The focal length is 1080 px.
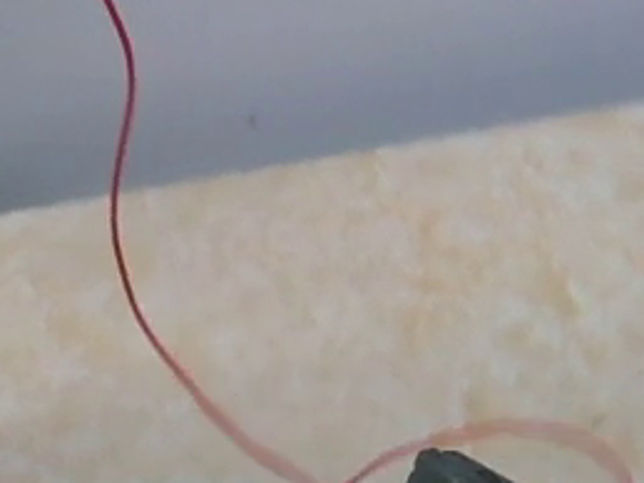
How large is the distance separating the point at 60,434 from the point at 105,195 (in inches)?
8.76

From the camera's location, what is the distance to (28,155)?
25.57 inches

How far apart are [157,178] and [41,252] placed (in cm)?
11.5

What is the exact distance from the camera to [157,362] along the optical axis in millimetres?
517

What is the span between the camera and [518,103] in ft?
2.256

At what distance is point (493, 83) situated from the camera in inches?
26.56

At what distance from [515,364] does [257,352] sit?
0.388 feet

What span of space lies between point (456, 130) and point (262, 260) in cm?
18.5

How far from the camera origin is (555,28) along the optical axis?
0.661 metres

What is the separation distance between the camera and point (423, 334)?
1.715ft

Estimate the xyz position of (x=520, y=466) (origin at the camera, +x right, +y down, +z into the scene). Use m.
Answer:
(0.081, 0.095, 0.464)

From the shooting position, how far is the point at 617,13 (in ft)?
2.174

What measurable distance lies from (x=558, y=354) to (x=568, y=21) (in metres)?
0.235

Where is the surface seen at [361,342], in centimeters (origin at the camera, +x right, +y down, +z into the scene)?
(1.7, 4.8, 52.1)

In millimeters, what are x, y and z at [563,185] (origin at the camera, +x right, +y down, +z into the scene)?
(122, -28, 596)

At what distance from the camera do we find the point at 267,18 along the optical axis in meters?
0.622

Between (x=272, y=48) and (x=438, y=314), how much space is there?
0.197m

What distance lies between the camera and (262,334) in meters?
0.528
